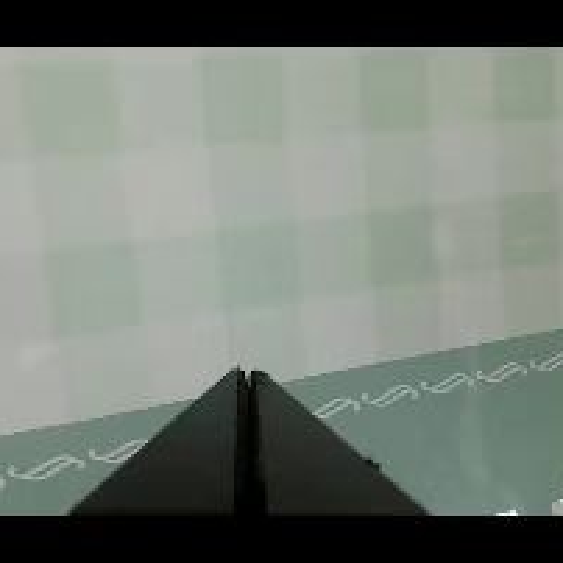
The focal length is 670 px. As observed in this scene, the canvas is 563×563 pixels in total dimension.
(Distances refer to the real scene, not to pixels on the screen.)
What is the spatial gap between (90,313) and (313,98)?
147 millimetres

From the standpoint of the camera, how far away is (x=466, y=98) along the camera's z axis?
1.167 feet

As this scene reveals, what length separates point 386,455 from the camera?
1.169 feet

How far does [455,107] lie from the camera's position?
1.161ft

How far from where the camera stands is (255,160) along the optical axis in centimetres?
32.0

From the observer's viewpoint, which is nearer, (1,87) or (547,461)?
(1,87)

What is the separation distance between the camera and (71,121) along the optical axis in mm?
290

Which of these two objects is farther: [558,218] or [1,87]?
[558,218]

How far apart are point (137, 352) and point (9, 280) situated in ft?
0.21

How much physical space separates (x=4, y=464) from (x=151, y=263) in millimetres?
111

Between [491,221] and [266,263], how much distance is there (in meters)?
0.13

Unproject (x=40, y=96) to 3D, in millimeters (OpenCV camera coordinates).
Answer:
(-103, -80, 285)

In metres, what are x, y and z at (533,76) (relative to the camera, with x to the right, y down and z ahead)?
(0.136, -0.111, 0.368)

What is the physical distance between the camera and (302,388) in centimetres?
33.7

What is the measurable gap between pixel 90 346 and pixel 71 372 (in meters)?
0.01

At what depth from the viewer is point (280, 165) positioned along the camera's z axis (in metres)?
0.32

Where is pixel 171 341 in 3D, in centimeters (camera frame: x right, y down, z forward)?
(-5.2, 2.8, 31.3)

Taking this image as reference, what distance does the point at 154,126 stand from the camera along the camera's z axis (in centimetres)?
30.3

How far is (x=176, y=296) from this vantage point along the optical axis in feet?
1.02

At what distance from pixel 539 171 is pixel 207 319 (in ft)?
0.66
